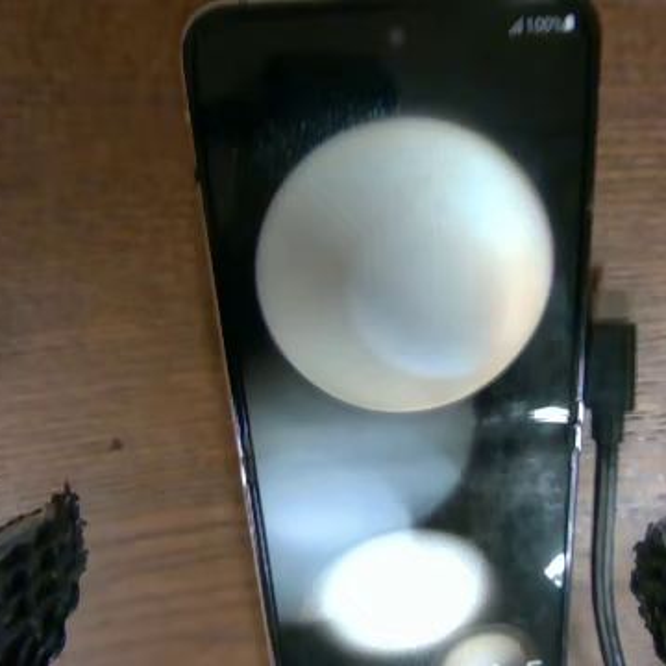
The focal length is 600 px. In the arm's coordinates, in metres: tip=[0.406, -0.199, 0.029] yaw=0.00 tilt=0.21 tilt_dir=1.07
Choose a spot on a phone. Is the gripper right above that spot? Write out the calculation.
Phone: pixel (415, 500)
Where the gripper would land: (351, 450)
Gap right in the picture ≈ 0.015 m
Gap up in the picture ≈ -0.013 m
Picture right, in the arm's axes = (cos(yaw), sin(yaw)) = (cos(0.00), sin(0.00)) = (1.000, 0.000)
Picture up, in the arm's axes = (-sin(yaw), cos(yaw)) = (0.000, 1.000)
Move = gap right · picture right + gap up · picture up = 0.015 · (1.000, 0.000) + (-0.013) · (0.000, 1.000) = (0.015, -0.013) m
Goal = tip + move = (0.406, -0.199) + (0.015, -0.013) = (0.421, -0.212) m
Length of the move = √(0.015² + (-0.013)²) = 0.01985 m
Lined up (within 0.02 m)? 0.01985 < 0.02, so yes
